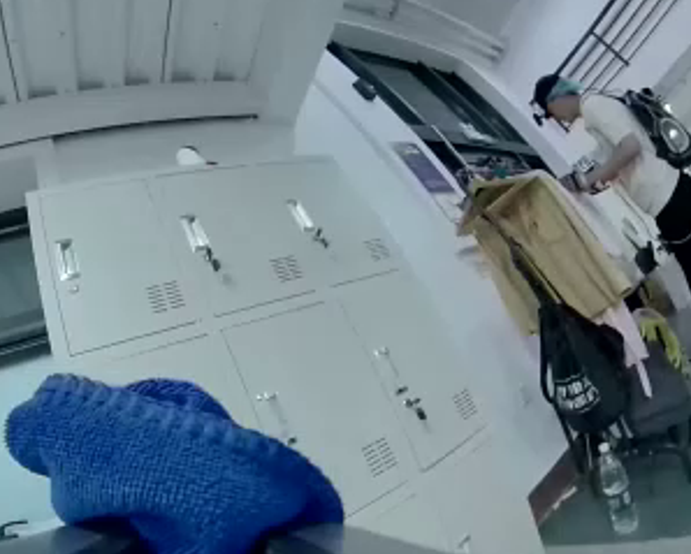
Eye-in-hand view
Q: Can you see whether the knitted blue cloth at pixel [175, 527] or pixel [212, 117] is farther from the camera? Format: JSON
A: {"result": "pixel [212, 117]"}
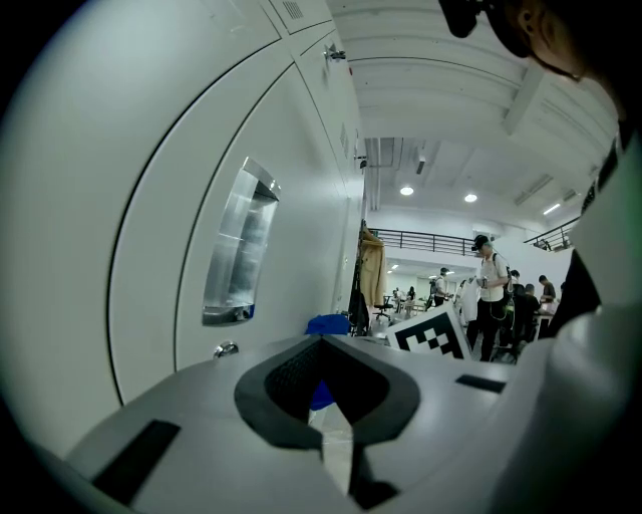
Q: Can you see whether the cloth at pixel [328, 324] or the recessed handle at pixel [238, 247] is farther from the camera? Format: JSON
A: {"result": "cloth"}
